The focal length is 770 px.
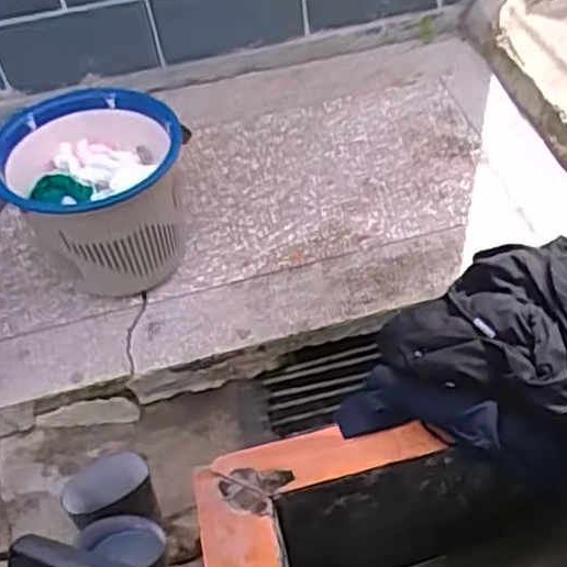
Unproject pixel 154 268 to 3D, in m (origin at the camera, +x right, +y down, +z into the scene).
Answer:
(-0.265, -0.029, 1.626)

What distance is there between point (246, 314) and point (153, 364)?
0.220 m

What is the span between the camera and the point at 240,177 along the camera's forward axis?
1976 mm

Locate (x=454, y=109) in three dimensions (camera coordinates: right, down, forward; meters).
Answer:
(0.451, -0.457, 2.021)

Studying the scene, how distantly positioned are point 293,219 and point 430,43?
78.2 centimetres

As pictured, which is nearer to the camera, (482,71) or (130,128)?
(130,128)

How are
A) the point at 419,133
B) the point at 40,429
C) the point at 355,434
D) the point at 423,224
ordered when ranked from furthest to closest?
1. the point at 419,133
2. the point at 423,224
3. the point at 40,429
4. the point at 355,434

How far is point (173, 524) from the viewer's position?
1.385 m

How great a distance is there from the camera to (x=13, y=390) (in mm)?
1601

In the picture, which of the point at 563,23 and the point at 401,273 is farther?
the point at 563,23

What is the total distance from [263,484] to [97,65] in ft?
5.515

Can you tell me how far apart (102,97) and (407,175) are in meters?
0.719

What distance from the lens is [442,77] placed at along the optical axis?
6.854ft

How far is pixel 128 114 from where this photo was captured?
1.633 m

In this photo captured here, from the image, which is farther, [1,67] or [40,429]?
[1,67]

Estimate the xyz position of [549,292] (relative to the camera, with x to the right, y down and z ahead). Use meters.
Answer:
(0.237, 0.008, 0.665)

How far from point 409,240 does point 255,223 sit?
0.364 metres

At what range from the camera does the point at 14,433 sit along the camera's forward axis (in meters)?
1.601

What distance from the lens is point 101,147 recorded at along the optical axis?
64.97 inches

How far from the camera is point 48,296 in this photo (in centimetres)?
173.9

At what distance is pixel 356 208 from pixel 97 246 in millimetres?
602

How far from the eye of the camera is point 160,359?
159.5cm

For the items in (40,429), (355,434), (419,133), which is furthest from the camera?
(419,133)
